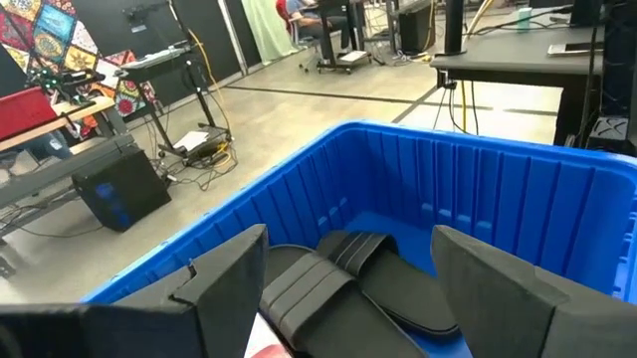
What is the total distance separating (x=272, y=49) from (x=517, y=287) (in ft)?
20.422

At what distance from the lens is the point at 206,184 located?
2787 millimetres

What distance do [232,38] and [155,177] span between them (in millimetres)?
3649

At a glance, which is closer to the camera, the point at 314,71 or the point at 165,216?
the point at 165,216

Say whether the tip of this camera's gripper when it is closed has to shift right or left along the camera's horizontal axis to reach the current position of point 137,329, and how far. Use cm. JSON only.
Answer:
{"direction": "left", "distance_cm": 3.4}

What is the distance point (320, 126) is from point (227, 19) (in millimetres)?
3230

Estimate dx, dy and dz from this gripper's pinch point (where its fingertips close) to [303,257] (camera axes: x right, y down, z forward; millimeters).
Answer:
(-35, 83, 329)

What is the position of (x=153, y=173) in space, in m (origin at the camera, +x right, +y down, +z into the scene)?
(-1.332, -0.066, 2.554)

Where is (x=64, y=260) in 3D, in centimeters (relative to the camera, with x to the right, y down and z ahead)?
(-187.1, 56.9, 232.2)

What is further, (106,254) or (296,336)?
(106,254)

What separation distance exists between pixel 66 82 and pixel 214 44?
2993 mm

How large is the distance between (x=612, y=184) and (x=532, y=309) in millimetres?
402

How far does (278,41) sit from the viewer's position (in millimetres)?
5679

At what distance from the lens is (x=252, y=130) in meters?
3.566

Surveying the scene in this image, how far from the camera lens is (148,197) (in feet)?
8.394

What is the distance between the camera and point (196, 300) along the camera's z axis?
59mm

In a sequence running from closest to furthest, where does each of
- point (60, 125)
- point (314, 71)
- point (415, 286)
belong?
point (415, 286), point (60, 125), point (314, 71)

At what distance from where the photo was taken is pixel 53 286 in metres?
2.108

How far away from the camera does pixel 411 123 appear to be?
9.429ft

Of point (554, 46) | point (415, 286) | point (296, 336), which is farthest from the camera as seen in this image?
point (554, 46)

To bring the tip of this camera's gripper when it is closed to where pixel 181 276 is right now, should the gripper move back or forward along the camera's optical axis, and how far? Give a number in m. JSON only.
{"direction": "back", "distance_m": 0.041}

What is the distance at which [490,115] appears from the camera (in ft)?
9.001

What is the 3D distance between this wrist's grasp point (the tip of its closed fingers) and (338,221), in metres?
0.514

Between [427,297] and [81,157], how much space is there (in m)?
2.728

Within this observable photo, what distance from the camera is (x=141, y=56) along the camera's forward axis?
2.820 meters

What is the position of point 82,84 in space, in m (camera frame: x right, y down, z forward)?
(-1.979, -0.810, 2.640)
